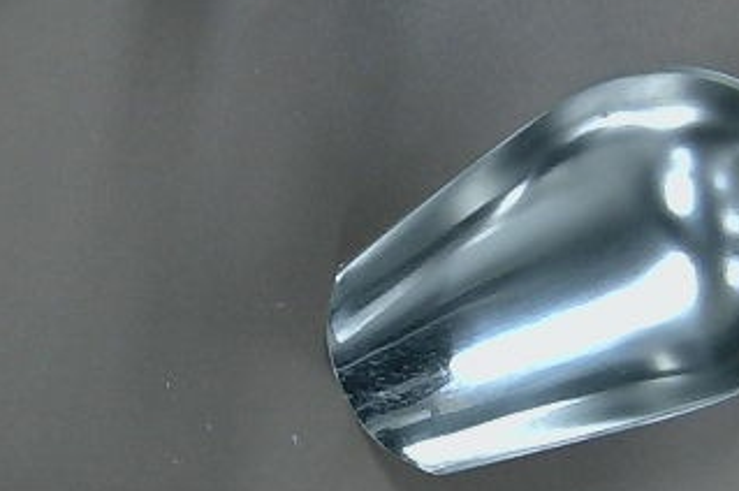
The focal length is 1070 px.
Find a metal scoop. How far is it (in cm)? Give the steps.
Pixel: (635, 255)
Edges: (642, 77), (722, 399)
Apparent size = √((722 - 642)² + (399 - 77)²) = 332 px
Physical size ≈ 9.8 cm
Depth = focal length × physical size / apparent size = 1070 × 9.8 / 332 = 31.6 cm
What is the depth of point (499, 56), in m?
0.35
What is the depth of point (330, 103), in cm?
35.4
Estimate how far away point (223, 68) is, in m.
0.35
